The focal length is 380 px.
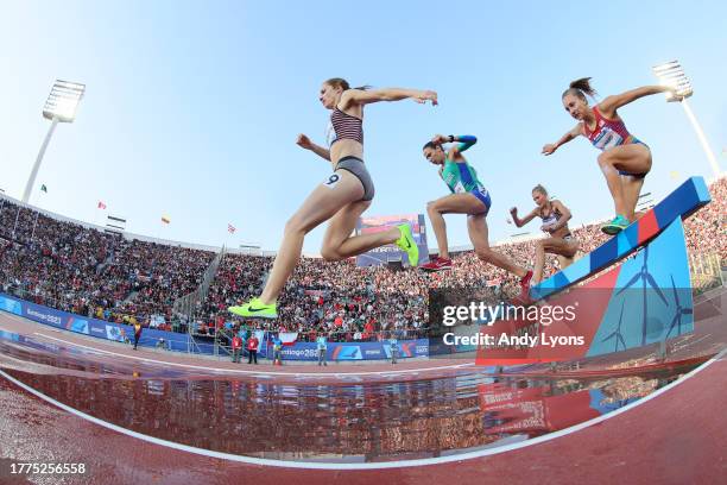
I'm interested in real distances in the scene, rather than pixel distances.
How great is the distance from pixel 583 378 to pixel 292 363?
1498 cm

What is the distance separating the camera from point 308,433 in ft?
9.99

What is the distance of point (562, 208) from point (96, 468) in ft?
24.6

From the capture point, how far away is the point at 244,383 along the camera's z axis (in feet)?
23.8

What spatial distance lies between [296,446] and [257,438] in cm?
39

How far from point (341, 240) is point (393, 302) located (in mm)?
24226

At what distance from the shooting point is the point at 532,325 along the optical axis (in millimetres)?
8898

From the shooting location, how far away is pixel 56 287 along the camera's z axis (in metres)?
21.5

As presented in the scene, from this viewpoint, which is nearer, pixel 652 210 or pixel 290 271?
pixel 290 271

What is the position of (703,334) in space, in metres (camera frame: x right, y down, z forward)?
(6.66, 1.80, 7.48)

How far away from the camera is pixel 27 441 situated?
2256mm

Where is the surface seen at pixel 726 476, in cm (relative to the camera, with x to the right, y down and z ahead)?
(150, 96, 158)

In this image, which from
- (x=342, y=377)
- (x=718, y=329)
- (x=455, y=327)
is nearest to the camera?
(x=718, y=329)

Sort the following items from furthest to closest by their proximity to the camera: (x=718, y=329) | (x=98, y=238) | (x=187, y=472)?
(x=98, y=238) > (x=718, y=329) > (x=187, y=472)

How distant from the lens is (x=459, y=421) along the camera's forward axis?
3115mm

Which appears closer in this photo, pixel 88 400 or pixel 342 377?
pixel 88 400

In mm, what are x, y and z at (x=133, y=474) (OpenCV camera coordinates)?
(-1168, 1180, 1944)

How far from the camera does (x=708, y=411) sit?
2.41 metres

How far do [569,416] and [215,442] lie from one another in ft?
8.01

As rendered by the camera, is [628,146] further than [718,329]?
No

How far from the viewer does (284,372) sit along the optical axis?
1240 centimetres

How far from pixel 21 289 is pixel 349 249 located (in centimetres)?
2349

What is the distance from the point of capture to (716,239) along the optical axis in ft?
78.1
